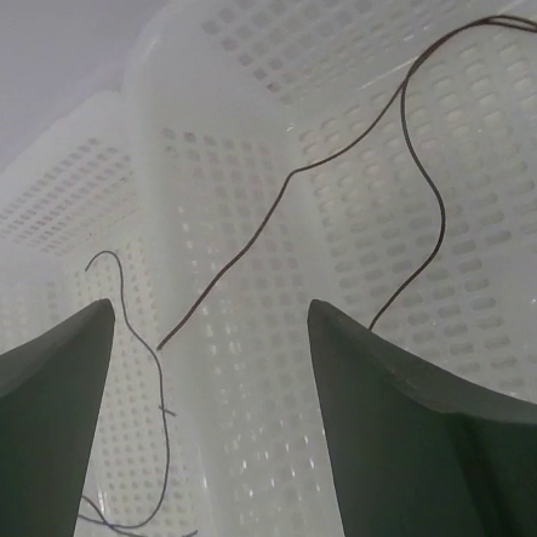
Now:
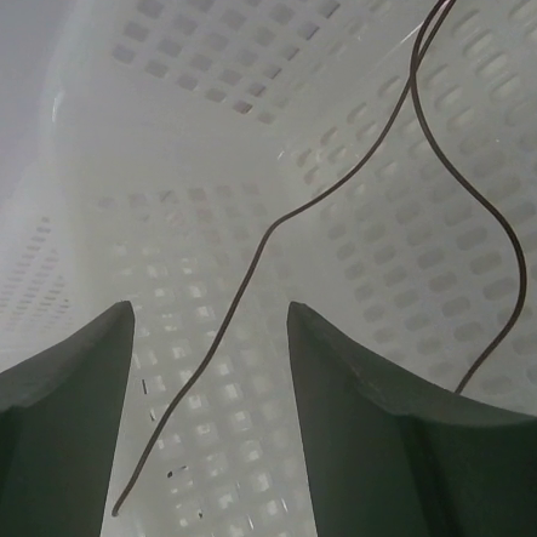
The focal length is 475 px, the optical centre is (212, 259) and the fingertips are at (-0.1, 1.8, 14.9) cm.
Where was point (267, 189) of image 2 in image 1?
[275, 152]
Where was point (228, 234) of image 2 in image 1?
[246, 178]
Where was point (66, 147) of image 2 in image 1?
[148, 83]
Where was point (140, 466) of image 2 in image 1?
[184, 320]
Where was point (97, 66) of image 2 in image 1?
[189, 31]
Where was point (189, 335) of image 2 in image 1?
[218, 241]
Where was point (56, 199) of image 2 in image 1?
[133, 121]
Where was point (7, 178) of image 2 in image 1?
[67, 97]
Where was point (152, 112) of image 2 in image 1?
[214, 74]
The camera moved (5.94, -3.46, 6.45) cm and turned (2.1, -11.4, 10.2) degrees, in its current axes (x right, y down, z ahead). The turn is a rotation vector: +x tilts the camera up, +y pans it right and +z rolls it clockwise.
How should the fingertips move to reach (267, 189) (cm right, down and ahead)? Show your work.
In image 1: (275, 152)
Lens distortion: small
Without the rotation = (275, 152) rotated by (-2.1, 11.4, -10.2) degrees = (354, 148)
Shift in x = 354 - 267 = 87 px
Pixels from centre = 354 - 212 = 142 px
Depth = (focal length * move right - pixels from centre * move ahead) / shift = (475 * 5.94 - 142 * 6.45) / 87 = (2821.5 - 915.9) / 87 = 1905.6 / 87 = 21.9 cm
Right of the camera = (x - centre x) * depth / focal length = (267 - 212) * 21.9 / 475 = 2.5 cm
Down from the camera = (y - centre y) * depth / focal length = (189 - 259) * 21.9 / 475 = -3.2 cm
Offset = (right, down, depth) - fingertips = (2.5, -3.2, 21.9) - (-0.1, 1.8, 14.9) = (2.6, -5.0, 7.0) cm
If I closed now, would that point be between the fingertips? no
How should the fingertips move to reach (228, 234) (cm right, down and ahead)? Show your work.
In image 1: (246, 178)
Lens distortion: small
Without the rotation = (246, 178) rotated by (-2.1, 11.4, -10.2) degrees = (329, 180)
Shift in x = 329 - 228 = 101 px
Pixels from centre = 329 - 212 = 117 px
Depth = (focal length * move right - pixels from centre * move ahead) / shift = (475 * 5.94 - 117 * 6.45) / 101 = (2821.5 - 754.65) / 101 = 2066.85 / 101 = 20.5 cm
Right of the camera = (x - centre x) * depth / focal length = (228 - 212) * 20.5 / 475 = 0.7 cm
Down from the camera = (y - centre y) * depth / focal length = (234 - 259) * 20.5 / 475 = -1.1 cm
Offset = (right, down, depth) - fingertips = (0.7, -1.1, 20.5) - (-0.1, 1.8, 14.9) = (0.8, -2.9, 5.6) cm
If I closed now, would that point be between the fingertips? no
